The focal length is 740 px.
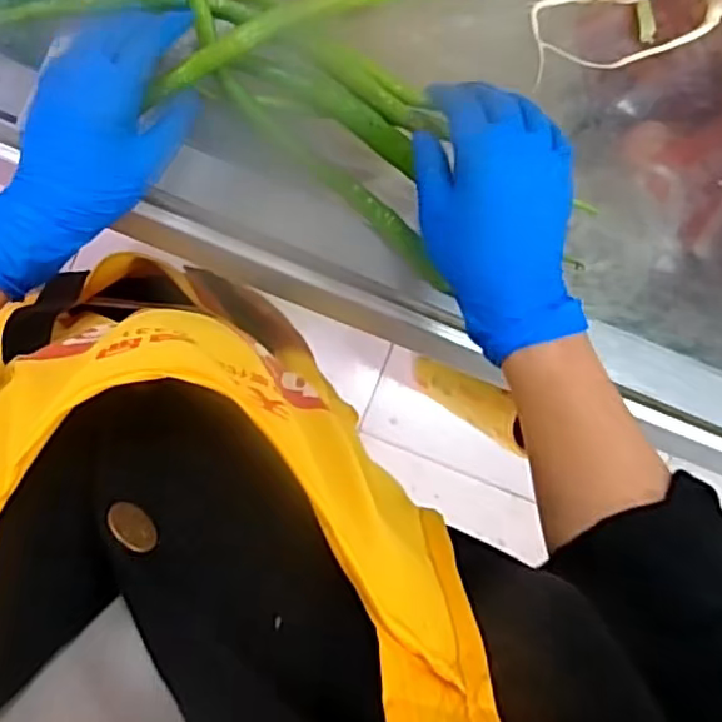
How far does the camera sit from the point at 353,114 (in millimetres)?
449

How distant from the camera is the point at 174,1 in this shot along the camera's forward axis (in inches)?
16.25

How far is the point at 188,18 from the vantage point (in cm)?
38.9

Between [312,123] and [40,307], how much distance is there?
0.232 m

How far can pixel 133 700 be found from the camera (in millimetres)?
209

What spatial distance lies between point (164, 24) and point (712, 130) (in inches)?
23.17

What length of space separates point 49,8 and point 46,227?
0.495ft

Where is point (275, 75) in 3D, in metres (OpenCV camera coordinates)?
(-0.054, -0.179, 0.434)

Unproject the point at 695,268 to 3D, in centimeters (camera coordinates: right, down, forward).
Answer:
(32.8, -10.9, 82.8)

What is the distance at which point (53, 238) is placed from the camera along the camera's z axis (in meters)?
0.356

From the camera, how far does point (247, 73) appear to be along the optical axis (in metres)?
0.431

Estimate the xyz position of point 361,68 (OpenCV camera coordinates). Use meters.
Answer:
(-0.002, -0.190, 0.454)

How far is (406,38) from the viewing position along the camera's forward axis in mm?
580

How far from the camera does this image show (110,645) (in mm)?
216

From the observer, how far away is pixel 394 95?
0.458m

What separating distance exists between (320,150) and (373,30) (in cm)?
18.4
